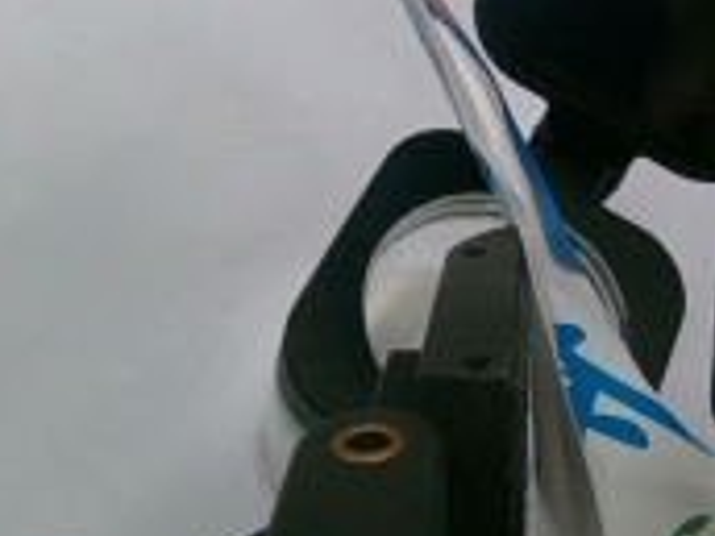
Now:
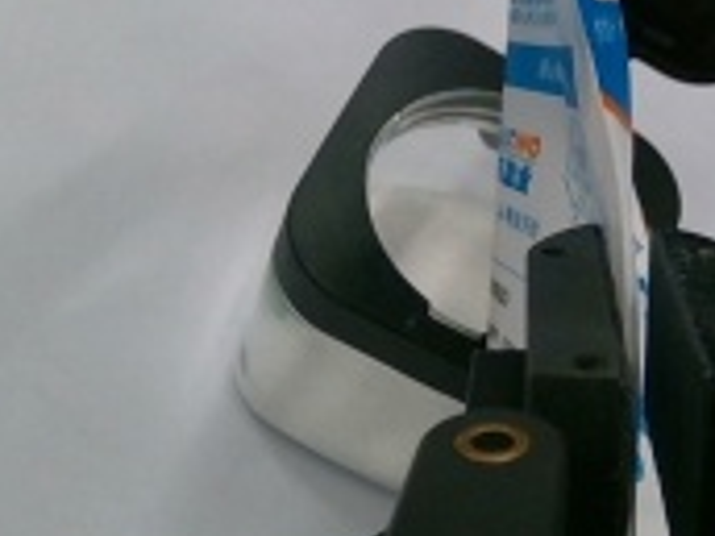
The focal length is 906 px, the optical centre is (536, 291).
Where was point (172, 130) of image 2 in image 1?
[207, 204]
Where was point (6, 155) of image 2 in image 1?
[48, 234]
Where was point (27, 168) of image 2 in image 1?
[67, 246]
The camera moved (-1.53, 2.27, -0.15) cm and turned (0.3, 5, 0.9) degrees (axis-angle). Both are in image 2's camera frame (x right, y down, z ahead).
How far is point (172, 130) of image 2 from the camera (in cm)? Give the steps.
Match in image 1: (207, 204)
Lens distortion: small
With the camera's turn undone = (207, 204) rotated by (-0.3, -5, -0.9) degrees = (113, 212)
Parallax in y = 212 - 130 = 82 px
Pixels from centre = 212 - 291 = -79 px
Depth = (focal length × move down - pixels from centre × move ahead) / parallax = (906 × 2.27 - (-79) × (-0.15)) / 82 = (2056.62 - 11.85) / 82 = 2044.77 / 82 = 24.9 cm
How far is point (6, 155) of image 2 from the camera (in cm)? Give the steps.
Match in image 1: (48, 234)
Lens distortion: small
With the camera's turn undone = (48, 234) rotated by (-0.3, -5, -0.9) degrees = (-60, 245)
Parallax in y = 245 - 155 = 90 px
Pixels from centre = 245 - 291 = -46 px
Depth = (focal length × move down - pixels from centre × move ahead) / parallax = (906 × 2.27 - (-46) × (-0.15)) / 90 = (2056.62 - 6.9) / 90 = 2049.72 / 90 = 22.8 cm
